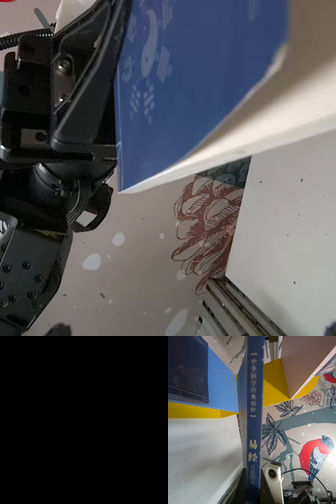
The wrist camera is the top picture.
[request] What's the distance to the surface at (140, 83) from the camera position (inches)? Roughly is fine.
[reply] about 5 inches
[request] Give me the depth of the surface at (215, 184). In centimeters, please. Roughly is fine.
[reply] about 71 centimeters
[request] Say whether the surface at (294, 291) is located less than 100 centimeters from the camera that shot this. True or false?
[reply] true
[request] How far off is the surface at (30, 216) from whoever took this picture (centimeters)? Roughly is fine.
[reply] about 28 centimeters
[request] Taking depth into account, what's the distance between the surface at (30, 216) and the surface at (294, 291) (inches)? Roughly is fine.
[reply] about 13 inches
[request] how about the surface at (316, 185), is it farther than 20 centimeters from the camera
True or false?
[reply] true
